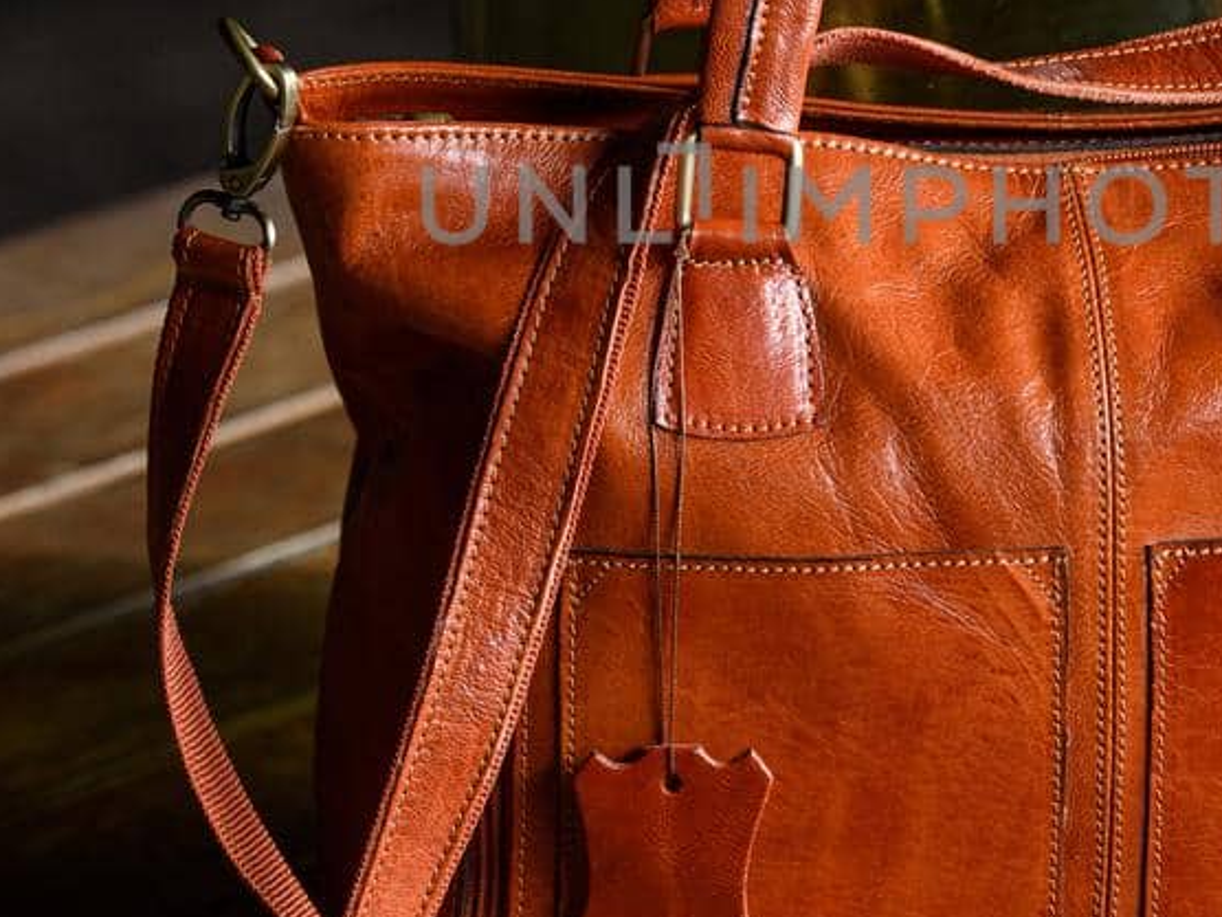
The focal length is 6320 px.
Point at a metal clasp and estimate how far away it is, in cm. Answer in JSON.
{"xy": [245, 139], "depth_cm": 149.3}
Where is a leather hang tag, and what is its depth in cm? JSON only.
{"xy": [667, 874], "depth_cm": 148.6}
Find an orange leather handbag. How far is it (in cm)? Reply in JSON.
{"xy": [1049, 421], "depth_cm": 148.8}
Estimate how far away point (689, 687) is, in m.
1.486
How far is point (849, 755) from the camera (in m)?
1.492
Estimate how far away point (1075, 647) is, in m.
1.493
